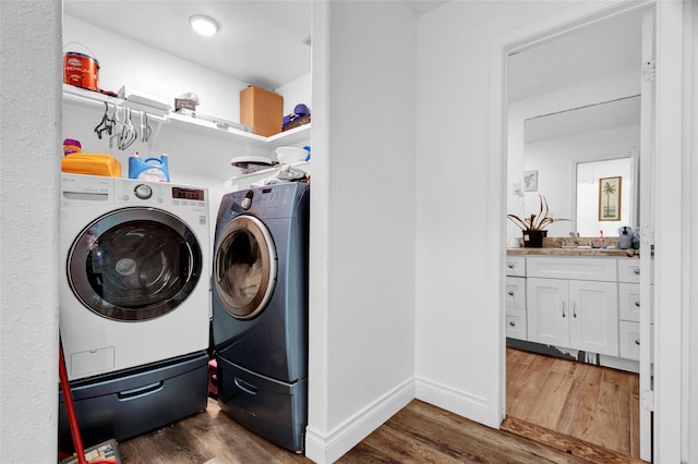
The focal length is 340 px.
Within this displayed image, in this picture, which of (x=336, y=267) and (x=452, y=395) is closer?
(x=336, y=267)

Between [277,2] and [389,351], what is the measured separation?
7.12 ft

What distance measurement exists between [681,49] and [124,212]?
2.41m

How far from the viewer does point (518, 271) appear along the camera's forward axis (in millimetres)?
2904

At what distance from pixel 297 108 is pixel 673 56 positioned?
7.02 ft

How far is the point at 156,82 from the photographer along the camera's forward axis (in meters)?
2.50

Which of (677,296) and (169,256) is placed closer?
(677,296)

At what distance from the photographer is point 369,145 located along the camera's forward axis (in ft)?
5.44

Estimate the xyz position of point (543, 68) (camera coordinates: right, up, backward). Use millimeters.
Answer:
(1624, 1369, -2801)

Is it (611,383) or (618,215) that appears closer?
(611,383)

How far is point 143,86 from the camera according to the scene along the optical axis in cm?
244

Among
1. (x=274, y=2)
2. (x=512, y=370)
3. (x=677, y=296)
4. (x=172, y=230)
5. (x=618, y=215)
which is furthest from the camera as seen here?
(x=618, y=215)

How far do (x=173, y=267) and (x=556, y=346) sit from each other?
2.89 meters

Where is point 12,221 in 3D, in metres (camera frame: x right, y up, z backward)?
(-0.53, 0.02, -0.53)

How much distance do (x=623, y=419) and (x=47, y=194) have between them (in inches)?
100

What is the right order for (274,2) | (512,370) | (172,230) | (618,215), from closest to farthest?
(172,230), (274,2), (512,370), (618,215)

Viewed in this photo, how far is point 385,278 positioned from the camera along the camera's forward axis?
1.78m

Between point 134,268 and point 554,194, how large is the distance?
139 inches

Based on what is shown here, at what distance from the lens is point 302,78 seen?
2.93 m

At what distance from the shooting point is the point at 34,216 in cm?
55

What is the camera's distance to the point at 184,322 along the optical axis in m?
1.70

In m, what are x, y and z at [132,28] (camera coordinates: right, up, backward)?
(-1.47, 1.38, -2.27)

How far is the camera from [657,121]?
4.46 feet
